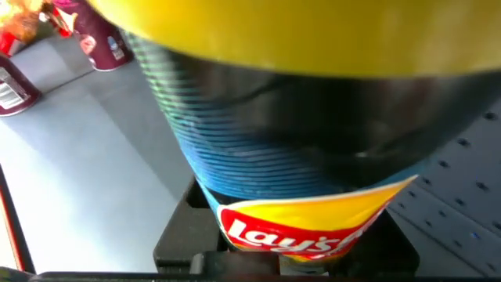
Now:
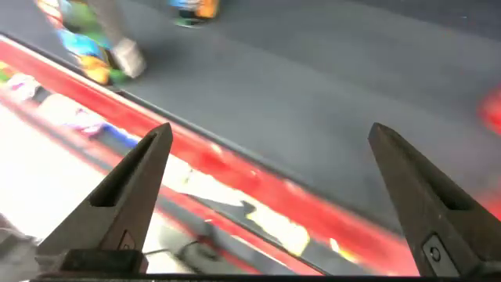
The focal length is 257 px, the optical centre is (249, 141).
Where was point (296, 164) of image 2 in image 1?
out of view
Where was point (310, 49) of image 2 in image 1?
out of view
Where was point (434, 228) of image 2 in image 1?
on the gripper
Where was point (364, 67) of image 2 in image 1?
out of view
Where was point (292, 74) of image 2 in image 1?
out of view
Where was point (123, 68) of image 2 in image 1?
out of view
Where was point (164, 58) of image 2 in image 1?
out of view
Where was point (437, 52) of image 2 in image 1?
out of view
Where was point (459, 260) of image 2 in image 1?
on the gripper
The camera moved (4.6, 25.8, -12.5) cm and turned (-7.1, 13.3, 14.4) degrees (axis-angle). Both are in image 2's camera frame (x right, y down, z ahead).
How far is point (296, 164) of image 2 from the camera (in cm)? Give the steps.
In image 1: out of view, so can't triangulate
Depth by eye ≈ 23.9 cm
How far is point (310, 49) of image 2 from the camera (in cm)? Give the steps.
In image 1: out of view, so can't triangulate
Depth by eye ≈ 33.0 cm
